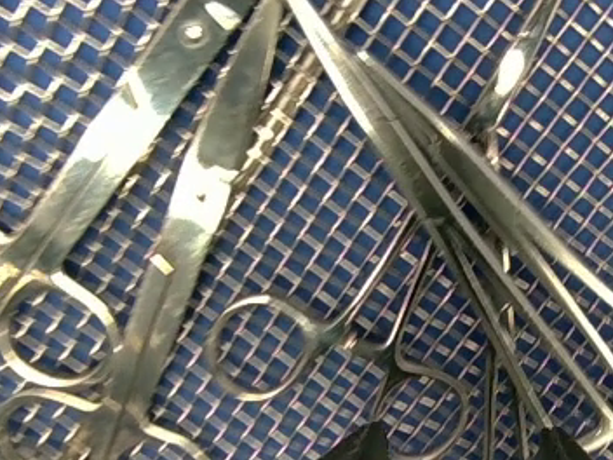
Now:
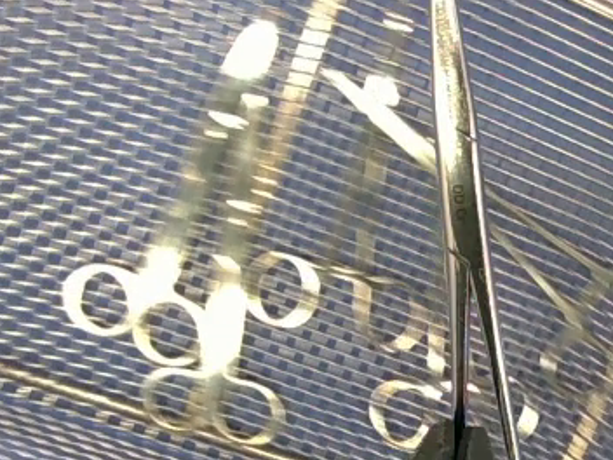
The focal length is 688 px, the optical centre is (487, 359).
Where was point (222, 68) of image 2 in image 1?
out of view
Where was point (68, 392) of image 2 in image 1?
out of view
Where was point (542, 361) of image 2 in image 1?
out of view
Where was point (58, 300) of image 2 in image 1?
out of view
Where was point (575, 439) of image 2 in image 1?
out of view
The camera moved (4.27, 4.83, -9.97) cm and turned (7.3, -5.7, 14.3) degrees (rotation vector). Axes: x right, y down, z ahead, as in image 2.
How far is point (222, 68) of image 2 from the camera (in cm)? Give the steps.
Match in image 1: out of view, so can't triangulate
Depth ≈ 23.9 cm
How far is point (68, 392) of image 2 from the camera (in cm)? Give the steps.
Match in image 1: out of view, so can't triangulate
Depth ≈ 26.8 cm
